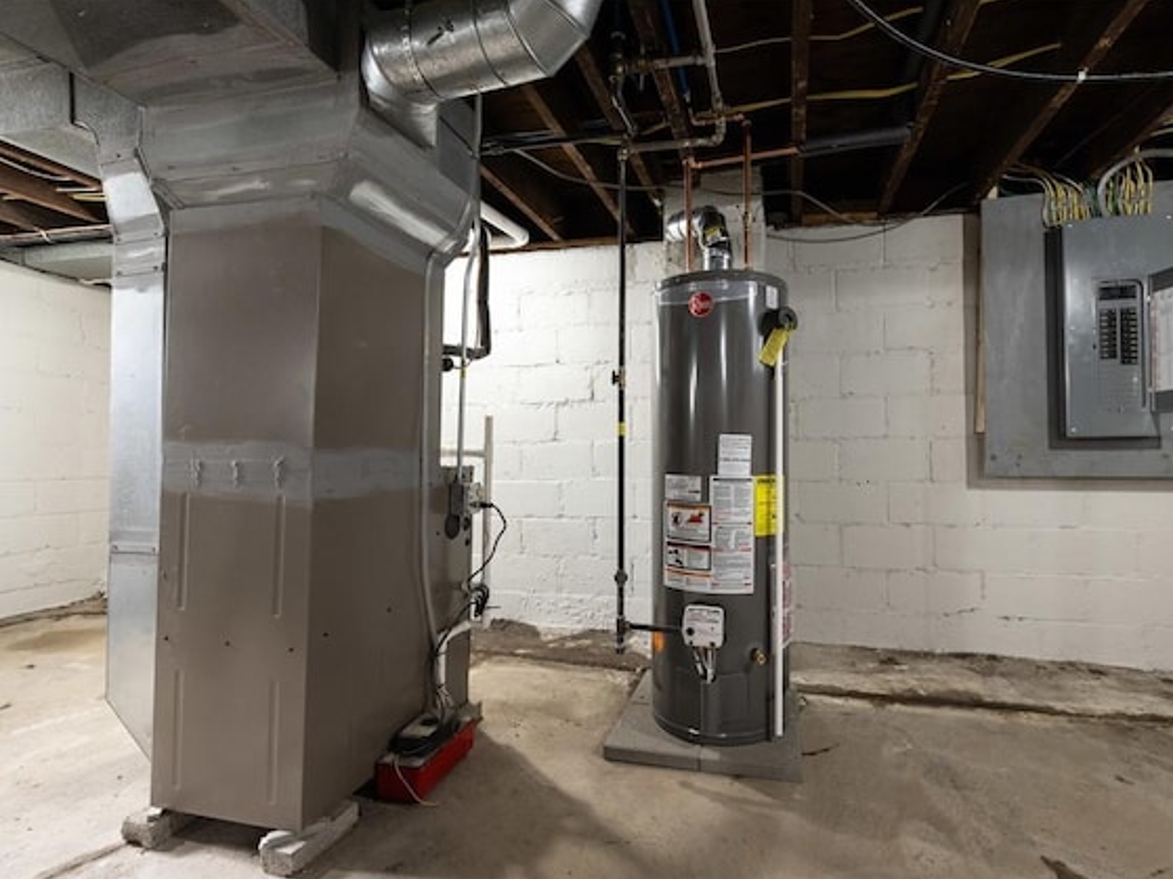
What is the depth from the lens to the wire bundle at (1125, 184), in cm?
233.8
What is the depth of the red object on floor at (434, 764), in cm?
154.3
